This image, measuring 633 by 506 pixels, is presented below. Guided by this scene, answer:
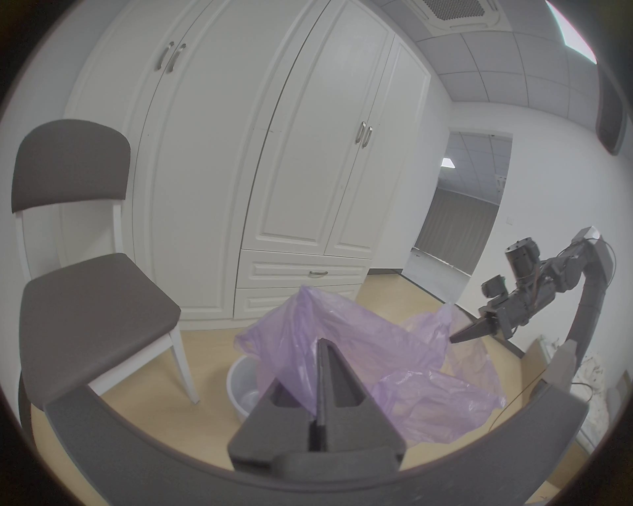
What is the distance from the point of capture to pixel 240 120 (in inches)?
17.10

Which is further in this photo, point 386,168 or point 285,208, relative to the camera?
point 386,168

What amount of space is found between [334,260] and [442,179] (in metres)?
6.409

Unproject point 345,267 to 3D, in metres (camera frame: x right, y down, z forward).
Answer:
(0.167, 0.080, 0.972)

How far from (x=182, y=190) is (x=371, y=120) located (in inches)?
32.53

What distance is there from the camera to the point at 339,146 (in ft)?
2.104

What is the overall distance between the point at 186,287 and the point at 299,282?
0.511m

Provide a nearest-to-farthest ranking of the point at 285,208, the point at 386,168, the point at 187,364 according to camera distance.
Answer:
the point at 187,364 → the point at 285,208 → the point at 386,168

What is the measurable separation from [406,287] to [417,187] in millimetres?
1318

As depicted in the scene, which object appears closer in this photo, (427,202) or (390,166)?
(390,166)

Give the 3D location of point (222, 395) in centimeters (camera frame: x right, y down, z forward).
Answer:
(-34.2, 51.7, 45.9)

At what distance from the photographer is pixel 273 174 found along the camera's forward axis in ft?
1.872

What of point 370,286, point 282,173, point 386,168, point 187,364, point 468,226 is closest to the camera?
point 187,364

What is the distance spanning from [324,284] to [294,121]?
0.785m

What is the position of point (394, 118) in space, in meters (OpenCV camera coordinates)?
(0.408, -0.702, 0.696)

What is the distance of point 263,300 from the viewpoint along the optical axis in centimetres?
78.8

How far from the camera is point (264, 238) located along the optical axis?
0.659 m

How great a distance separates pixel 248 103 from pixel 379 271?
7.327 feet

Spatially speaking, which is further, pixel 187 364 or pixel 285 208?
pixel 285 208

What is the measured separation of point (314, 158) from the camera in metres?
0.616

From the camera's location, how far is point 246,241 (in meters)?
0.629

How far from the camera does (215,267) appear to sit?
60.4 centimetres

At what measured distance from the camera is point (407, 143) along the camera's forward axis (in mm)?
812
